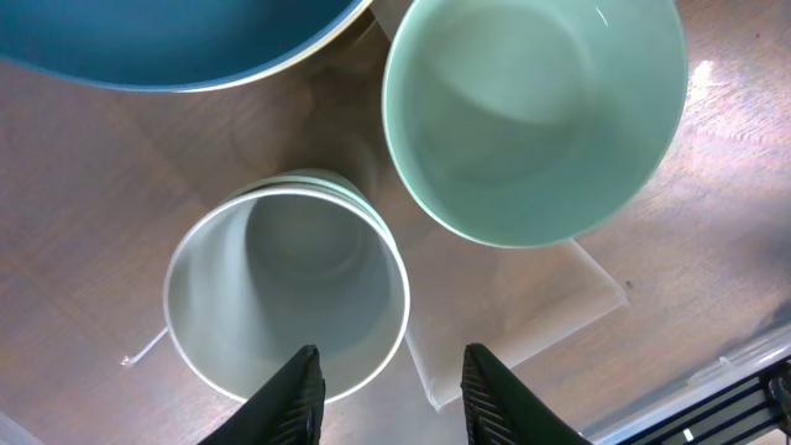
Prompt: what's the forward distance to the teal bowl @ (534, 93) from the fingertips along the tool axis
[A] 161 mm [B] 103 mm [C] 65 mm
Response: [A]

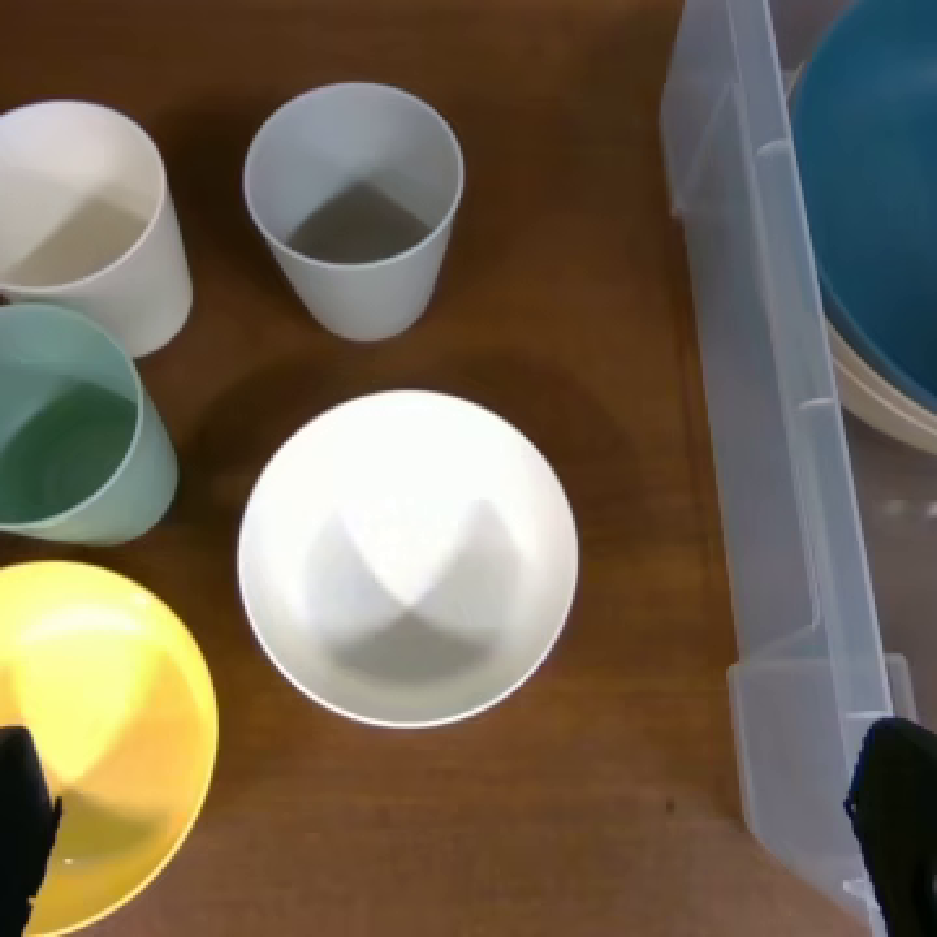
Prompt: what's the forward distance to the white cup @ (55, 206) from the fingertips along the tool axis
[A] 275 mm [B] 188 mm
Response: [A]

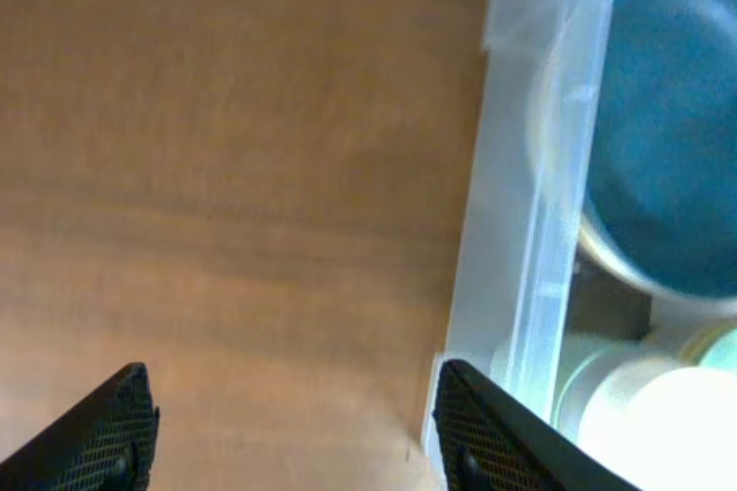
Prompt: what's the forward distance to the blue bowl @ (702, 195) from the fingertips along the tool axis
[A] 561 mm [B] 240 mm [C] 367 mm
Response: [B]

